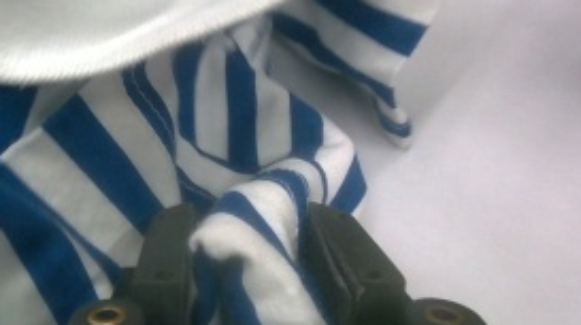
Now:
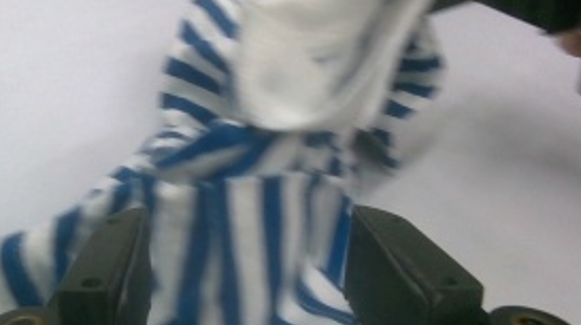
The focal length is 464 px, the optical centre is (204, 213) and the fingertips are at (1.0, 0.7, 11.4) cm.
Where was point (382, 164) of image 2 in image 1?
[384, 131]
